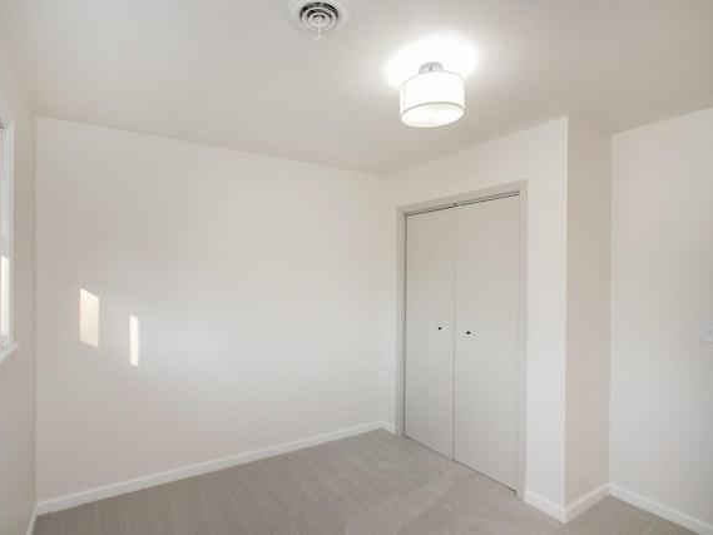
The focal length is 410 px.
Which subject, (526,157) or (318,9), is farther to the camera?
(526,157)

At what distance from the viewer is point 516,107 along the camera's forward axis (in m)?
2.32

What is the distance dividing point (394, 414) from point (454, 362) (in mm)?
888

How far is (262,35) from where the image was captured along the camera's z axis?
5.27ft

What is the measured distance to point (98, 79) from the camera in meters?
1.94

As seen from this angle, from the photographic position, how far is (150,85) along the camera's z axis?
6.61 feet

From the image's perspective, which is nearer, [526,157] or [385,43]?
[385,43]

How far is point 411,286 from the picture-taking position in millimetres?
3622

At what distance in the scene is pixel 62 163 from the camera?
242cm

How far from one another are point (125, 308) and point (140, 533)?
1.30 m

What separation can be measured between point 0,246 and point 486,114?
2.55 metres

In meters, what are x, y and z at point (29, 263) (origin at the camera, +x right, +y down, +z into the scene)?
(-1.81, -0.02, 2.17)

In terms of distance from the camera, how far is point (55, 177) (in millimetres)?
2402

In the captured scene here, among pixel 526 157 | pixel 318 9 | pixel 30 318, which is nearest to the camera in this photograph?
pixel 318 9

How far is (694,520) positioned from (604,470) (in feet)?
1.52

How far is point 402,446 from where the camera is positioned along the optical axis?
342cm

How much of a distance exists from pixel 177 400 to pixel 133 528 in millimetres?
772

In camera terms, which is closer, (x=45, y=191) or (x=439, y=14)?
(x=439, y=14)

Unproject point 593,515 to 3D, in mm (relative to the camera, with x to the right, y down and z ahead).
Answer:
(1416, 1489, 2513)

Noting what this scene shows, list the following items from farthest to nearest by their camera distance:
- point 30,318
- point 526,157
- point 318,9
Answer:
point 526,157, point 30,318, point 318,9

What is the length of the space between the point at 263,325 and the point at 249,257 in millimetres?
542

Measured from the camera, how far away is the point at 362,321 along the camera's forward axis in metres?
3.76

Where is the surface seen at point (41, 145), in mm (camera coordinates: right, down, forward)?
(-1897, -732, 2370)
